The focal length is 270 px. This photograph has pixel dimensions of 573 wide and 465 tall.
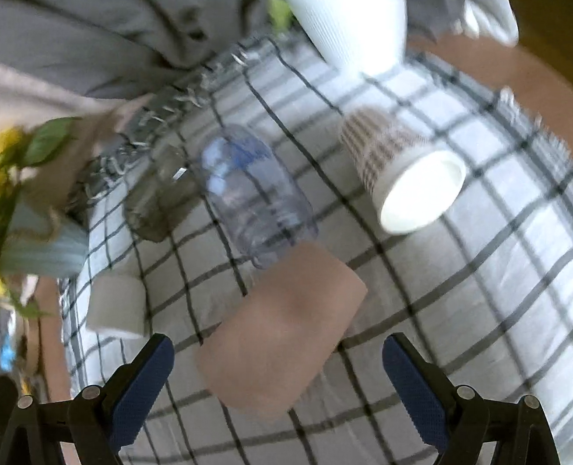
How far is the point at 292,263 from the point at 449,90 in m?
0.260

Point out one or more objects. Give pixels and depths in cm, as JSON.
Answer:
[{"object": "brown-patterned paper cup", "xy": [403, 176], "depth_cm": 14.8}, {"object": "pink cup", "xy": [280, 331], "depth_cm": 14.3}]

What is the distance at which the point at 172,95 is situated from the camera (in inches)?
14.51

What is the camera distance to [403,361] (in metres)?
0.084

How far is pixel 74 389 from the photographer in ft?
0.905

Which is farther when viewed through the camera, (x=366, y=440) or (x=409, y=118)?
(x=409, y=118)

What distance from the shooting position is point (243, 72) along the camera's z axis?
371 mm

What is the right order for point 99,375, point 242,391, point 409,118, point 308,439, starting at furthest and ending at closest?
point 99,375
point 409,118
point 308,439
point 242,391

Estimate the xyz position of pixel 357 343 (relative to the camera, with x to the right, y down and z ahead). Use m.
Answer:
(0.053, 0.080, 0.180)

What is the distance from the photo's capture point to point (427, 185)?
0.161 metres

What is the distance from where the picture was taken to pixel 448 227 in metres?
0.185

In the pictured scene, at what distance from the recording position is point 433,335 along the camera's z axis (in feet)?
0.528

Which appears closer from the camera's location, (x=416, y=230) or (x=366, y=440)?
(x=366, y=440)

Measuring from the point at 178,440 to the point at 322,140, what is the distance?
339 millimetres

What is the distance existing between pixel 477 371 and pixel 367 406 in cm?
8.6

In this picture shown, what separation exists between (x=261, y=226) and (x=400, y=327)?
4.84 inches

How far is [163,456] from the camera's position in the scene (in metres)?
0.189

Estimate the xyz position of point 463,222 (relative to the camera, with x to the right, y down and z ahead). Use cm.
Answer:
(14.0, -1.2, 18.1)
